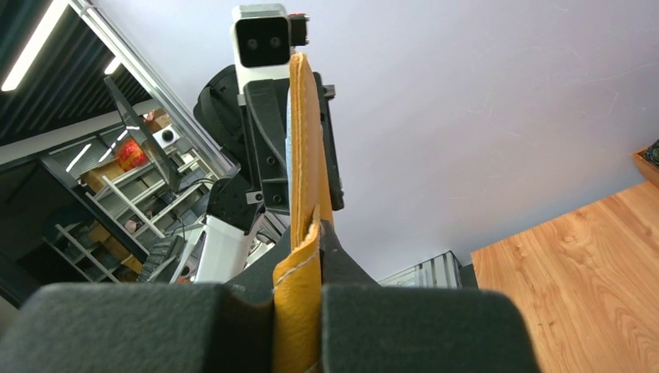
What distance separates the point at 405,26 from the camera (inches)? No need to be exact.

Roughly 22 in

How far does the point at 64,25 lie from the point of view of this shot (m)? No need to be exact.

Roughly 2.78 m

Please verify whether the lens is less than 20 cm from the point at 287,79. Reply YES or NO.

NO

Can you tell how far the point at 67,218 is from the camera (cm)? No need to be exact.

Roughly 388 cm

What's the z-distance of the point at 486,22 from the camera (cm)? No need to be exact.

Roughly 54 cm

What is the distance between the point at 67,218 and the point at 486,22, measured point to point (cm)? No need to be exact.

Roughly 474 cm

